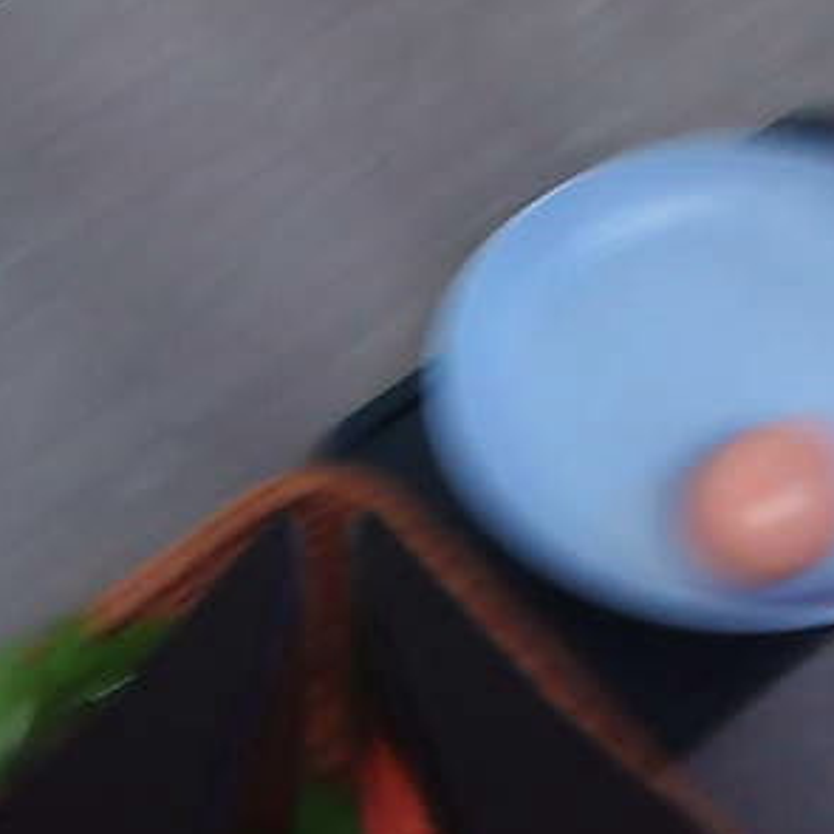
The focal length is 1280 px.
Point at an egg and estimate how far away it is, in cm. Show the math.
Location: (773, 501)
Edge pixels: (752, 428), (800, 573)
Size in pixels = sqrt((800 - 752)**2 + (573 - 428)**2) = 153 px
Actual size ~ 4.8 cm
Depth = focal length * actual size / size in pixels = 1280 * 4.8 / 153 = 40.2 cm
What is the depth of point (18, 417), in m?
0.548
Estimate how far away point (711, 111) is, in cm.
57.9
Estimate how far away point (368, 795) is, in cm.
10.7
